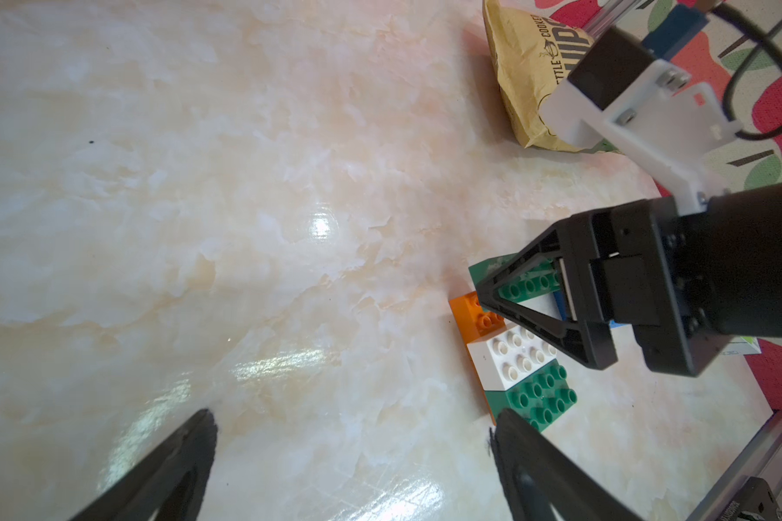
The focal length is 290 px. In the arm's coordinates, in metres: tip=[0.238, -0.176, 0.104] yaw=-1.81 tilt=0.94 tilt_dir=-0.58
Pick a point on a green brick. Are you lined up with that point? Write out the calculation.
Green brick: pixel (542, 397)
Where the gripper would land, going straight down: (293, 407)
Error right in the picture ≈ 0.159 m
Error up in the picture ≈ 0.003 m
Picture right, in the arm's axes = (cos(yaw), sin(yaw)) = (cos(-1.81), sin(-1.81)) = (-0.237, -0.972)
Picture up, in the arm's axes = (-sin(yaw), cos(yaw)) = (0.972, -0.237)
Move = error right × picture right + error up × picture up = 0.159 × (-0.237, -0.972) + 0.003 × (0.972, -0.237) = (-0.035, -0.155) m
Goal = tip + move = (0.238, -0.176) + (-0.035, -0.155) = (0.203, -0.331) m
Length of the move = √((-0.035)² + (-0.155)²) = 0.159 m
Lined up (within 0.02 m)? 0.159 ≥ 0.02, so no
